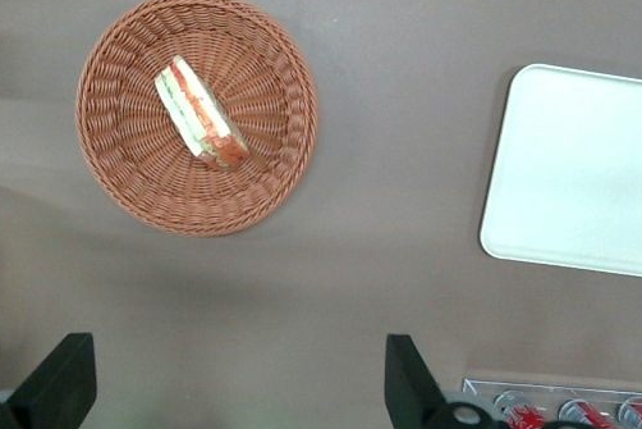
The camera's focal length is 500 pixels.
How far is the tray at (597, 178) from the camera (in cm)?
68.5
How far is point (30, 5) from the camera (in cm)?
62.4
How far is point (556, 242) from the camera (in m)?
0.690
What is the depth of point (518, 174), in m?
0.675
